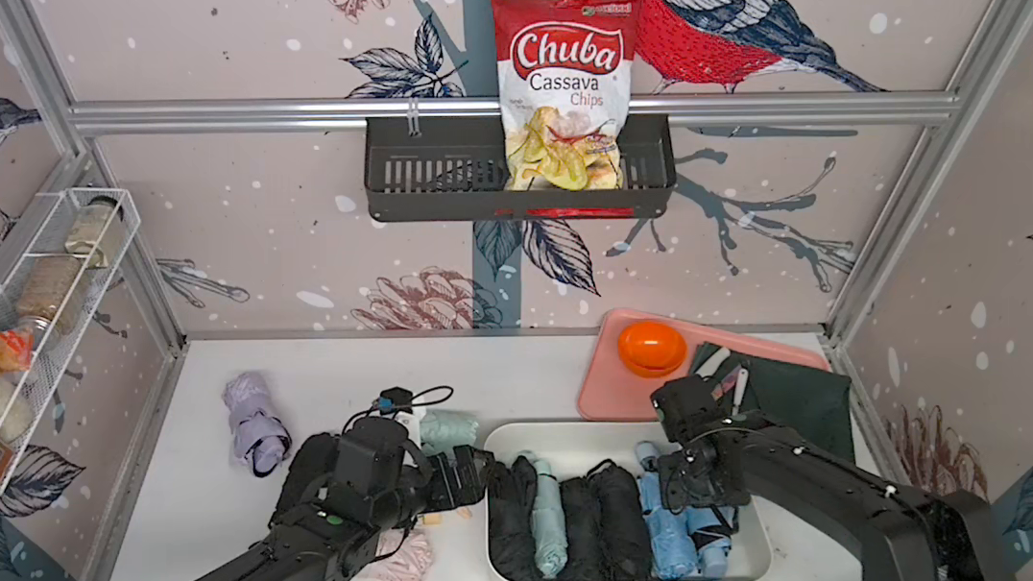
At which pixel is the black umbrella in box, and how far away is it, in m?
(510, 521), 0.926 m
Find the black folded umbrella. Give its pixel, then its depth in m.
(589, 534), 0.924 m
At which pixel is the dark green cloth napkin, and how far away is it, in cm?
(817, 404), 110.5 cm
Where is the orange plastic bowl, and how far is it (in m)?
(646, 351), 1.150 m
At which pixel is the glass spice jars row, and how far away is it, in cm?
(48, 292), 77.9 cm
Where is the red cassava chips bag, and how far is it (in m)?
(566, 60), 0.827 m
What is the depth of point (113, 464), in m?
1.122
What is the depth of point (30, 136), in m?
0.904
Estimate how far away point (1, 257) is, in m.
0.824
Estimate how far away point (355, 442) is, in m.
0.670
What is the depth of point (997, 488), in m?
0.919
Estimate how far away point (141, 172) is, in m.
1.032
